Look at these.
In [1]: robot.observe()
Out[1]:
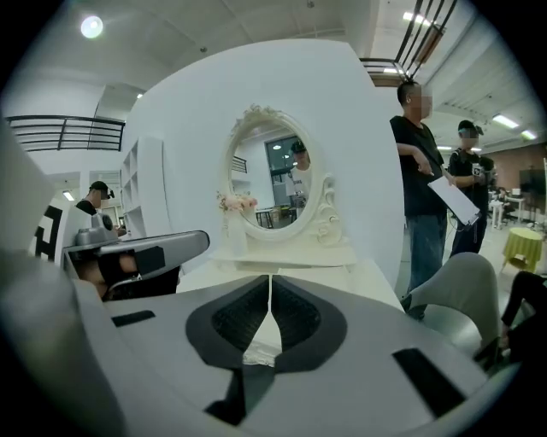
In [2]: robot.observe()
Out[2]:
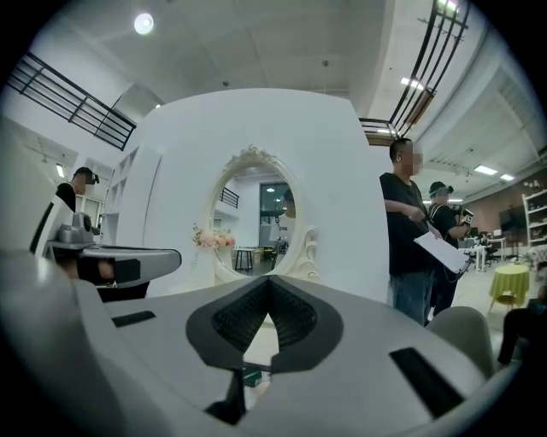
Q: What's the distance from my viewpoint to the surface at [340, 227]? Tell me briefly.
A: Roughly 509 mm from the viewpoint.
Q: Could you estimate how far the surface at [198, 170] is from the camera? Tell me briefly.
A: The depth is 765 mm.
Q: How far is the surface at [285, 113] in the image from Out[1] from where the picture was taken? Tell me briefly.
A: Depth: 519 mm.
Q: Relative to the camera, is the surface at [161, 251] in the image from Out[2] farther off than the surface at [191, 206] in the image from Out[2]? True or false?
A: False
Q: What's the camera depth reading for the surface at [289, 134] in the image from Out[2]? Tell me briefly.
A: Close to 645 mm.
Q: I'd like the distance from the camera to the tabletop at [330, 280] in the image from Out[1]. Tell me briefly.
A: I'd say 362 mm.
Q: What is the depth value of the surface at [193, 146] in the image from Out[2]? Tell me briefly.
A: Around 840 mm.
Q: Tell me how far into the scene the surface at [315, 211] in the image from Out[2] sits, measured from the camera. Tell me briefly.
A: Its depth is about 541 mm.
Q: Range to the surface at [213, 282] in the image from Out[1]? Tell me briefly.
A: 553 mm or so.
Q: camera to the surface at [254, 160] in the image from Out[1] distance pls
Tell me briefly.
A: Somewhere near 670 mm.
